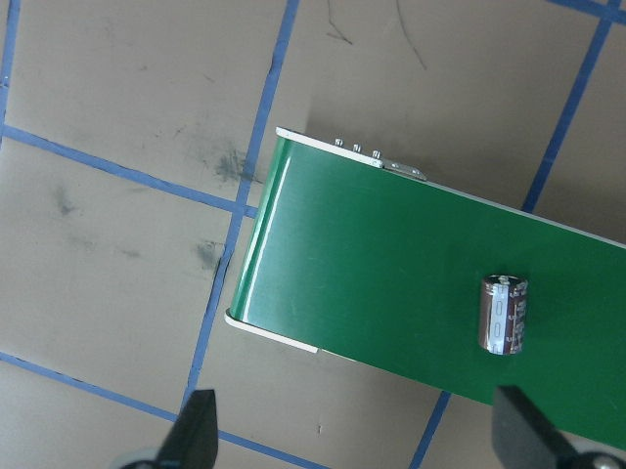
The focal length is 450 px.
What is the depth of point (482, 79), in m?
0.371
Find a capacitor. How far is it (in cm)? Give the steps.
Location: (503, 295)
Endpoints: (500, 354), (505, 275)
Size in the image = sqrt((505 - 500)^2 + (354 - 275)^2) = 79 px
Actual size: about 5.8 cm
Distance from the camera = focal length * actual size / size in the image = 450 * 5.8 / 79 = 33.0 cm
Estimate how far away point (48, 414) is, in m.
0.494
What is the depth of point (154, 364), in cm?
46.5
